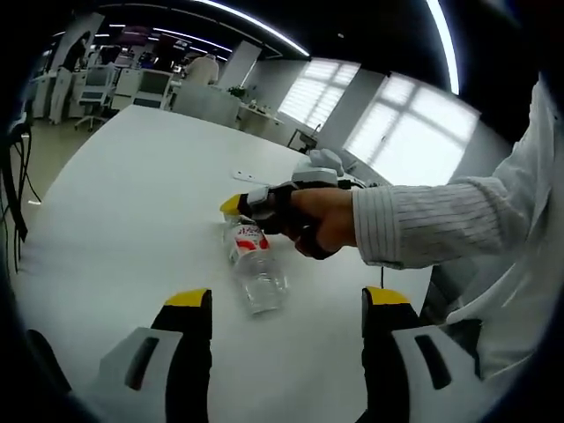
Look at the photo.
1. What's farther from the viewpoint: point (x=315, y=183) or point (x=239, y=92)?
point (x=239, y=92)
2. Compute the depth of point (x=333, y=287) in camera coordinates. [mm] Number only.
330
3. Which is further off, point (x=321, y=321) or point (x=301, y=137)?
point (x=301, y=137)
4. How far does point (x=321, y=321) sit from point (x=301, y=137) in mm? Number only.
3276
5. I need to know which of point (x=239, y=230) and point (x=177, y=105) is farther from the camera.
point (x=177, y=105)
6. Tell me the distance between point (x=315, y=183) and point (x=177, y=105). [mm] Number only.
1074
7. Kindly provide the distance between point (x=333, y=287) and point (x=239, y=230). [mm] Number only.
213
